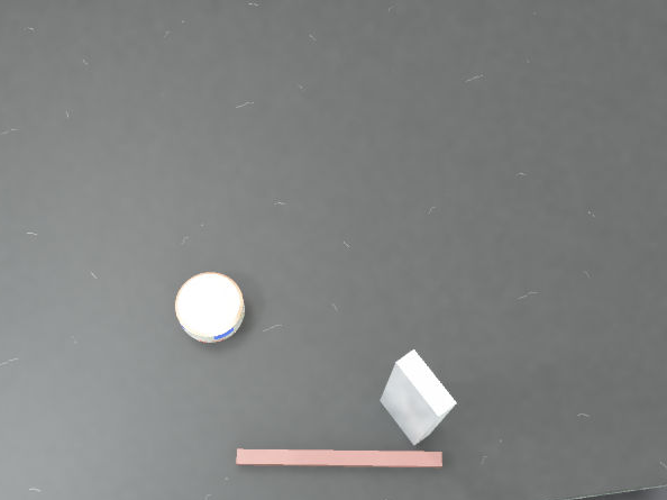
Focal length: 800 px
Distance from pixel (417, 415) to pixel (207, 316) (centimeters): 29.2
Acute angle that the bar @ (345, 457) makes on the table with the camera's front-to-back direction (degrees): 86
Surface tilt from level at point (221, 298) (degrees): 0
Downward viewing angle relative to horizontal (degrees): 68
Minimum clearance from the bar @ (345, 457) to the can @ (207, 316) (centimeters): 13.9
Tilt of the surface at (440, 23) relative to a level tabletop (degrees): 0
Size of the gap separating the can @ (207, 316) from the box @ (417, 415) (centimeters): 20.0
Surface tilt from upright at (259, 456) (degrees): 90
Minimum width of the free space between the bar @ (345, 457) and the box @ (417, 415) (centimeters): 0.8
